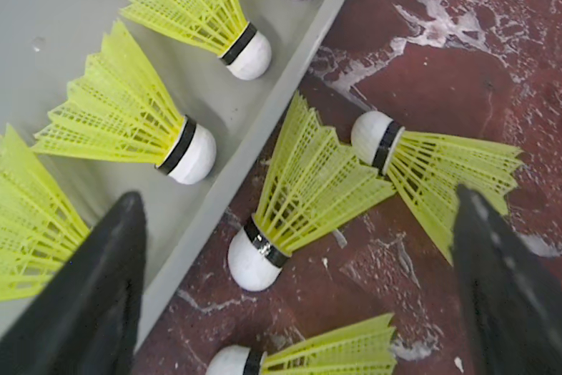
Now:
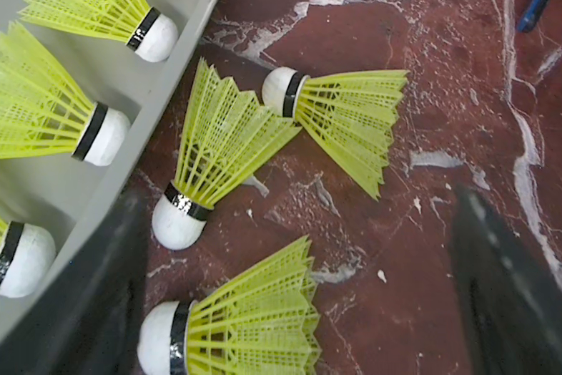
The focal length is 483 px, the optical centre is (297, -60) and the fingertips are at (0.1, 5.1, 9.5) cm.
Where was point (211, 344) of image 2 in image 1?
out of view
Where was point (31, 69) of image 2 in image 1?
[130, 77]
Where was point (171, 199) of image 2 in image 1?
[250, 235]
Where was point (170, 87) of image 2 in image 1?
[271, 129]
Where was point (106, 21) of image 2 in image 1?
[204, 32]
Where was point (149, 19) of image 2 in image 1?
[246, 36]
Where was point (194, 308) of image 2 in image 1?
[269, 359]
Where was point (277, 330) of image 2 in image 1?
out of view
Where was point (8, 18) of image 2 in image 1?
[112, 16]
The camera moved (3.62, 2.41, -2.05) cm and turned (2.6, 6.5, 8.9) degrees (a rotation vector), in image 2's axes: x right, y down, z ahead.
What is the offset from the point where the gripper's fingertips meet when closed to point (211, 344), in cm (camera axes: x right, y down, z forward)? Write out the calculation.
Same point in image 1: out of view, so can't triangulate
Estimated depth: about 19.9 cm
Right of the camera: about -3.6 cm
Down from the camera: about 15.6 cm
From the fingertips = (right, down, depth) - fingertips = (-3.6, 15.6, 19.9) - (0.1, 5.1, 9.5) = (-3.7, 10.5, 10.4) cm
Between the fingers? no
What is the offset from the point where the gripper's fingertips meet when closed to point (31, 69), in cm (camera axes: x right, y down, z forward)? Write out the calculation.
Same point in image 1: (130, 77)
Lens distortion: small
Corrected for the turn = (130, 77) rotated by (-2.6, -6.5, -8.9) degrees = (90, 138)
Parallax in y = 138 - 69 = 69 px
Pixels from centre = 138 - (-60) = 198 px
Depth = (focal length * move down - pixels from centre * move ahead) / parallax = (483 * 2.41 - 198 * (-2.05)) / 69 = (1164.03 - (-405.9)) / 69 = 1569.93 / 69 = 22.8 cm
Right of the camera: about -12.6 cm
Down from the camera: about 5.7 cm
From the fingertips = (right, down, depth) - fingertips = (-12.6, 5.7, 22.8) - (0.1, 5.1, 9.5) = (-12.7, 0.6, 13.3) cm
Between the fingers? no
